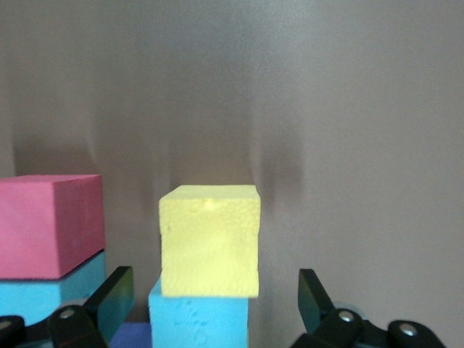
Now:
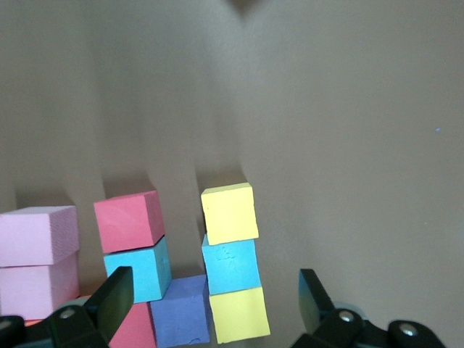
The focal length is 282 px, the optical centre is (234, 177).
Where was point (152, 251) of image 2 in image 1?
[56, 288]
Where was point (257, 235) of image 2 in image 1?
[255, 293]
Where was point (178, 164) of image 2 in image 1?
[141, 136]
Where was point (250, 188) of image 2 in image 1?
[256, 199]
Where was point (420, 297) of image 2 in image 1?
out of view
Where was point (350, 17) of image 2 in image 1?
out of view
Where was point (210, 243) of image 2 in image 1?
[165, 294]
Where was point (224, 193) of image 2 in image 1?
[204, 203]
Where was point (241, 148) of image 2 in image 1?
[250, 125]
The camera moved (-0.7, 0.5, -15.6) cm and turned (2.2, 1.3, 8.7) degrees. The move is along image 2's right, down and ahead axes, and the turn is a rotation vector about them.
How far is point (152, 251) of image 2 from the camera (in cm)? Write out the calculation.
Match in image 1: (56, 288)
Lens distortion: small
Without the rotation = (56, 288) rotated by (-2.2, -1.3, -8.7) degrees = (64, 330)
Disparity in x = 64 - 152 = -88 px
Pixels from centre = 64 - 234 = -170 px
Depth = (focal length · move right - pixels from centre · move ahead) / disparity = (282 · (-0.7) - (-170) · (-15.6)) / (-88) = (-197.4 - 2652) / (-88) = -2849.4 / (-88) = 32.4 cm
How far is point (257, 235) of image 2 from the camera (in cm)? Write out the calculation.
Match in image 1: (255, 293)
Lens distortion: small
Without the rotation = (255, 293) rotated by (-2.2, -1.3, -8.7) degrees = (267, 301)
Disparity in y = 301 - 235 = 66 px
Pixels from centre = 301 - 177 = 124 px
Depth = (focal length · move down - pixels from centre · move ahead) / disparity = (282 · 0.5 - 124 · (-15.6)) / 66 = (141 - (-1934.4)) / 66 = 2075.4 / 66 = 31.4 cm
